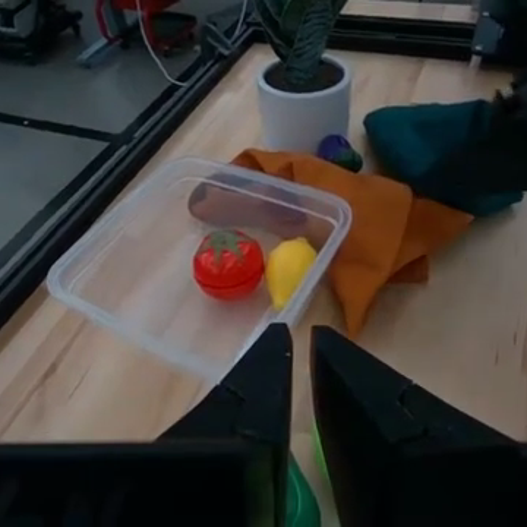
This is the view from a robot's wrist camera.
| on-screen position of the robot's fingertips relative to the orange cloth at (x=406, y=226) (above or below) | below |
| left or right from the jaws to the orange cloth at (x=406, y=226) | right |
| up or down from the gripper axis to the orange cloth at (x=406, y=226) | down |
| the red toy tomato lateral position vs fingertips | 1.2 inches to the left |
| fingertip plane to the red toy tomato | 9.1 inches |
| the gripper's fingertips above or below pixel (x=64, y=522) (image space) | above |
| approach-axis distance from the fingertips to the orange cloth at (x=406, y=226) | 10.1 inches |
